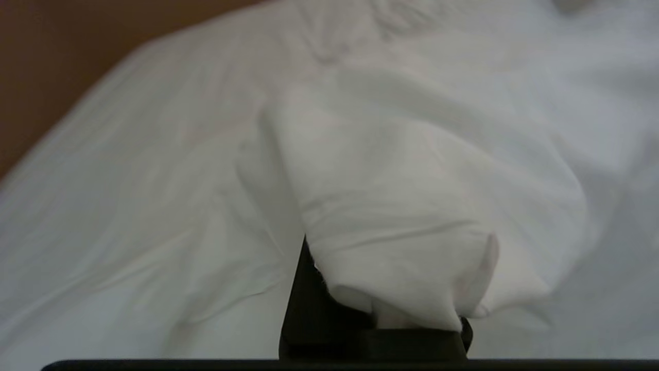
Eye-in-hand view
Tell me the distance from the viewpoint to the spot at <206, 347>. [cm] 41.9 centimeters, roughly.
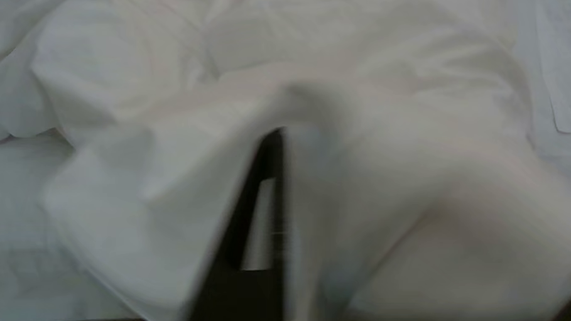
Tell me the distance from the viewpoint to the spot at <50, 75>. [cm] 41.9 centimeters, roughly.
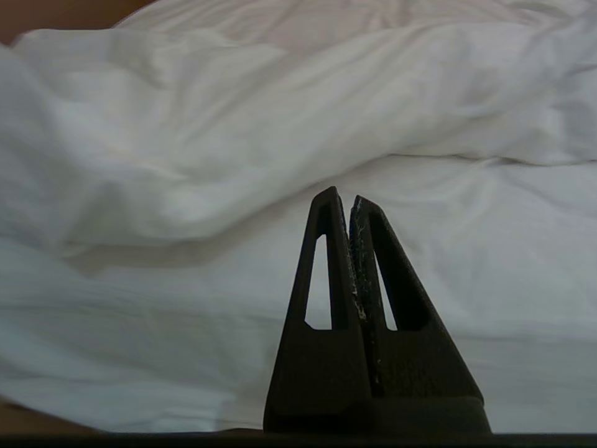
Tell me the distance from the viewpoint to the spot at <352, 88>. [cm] 44.2 centimeters, roughly.
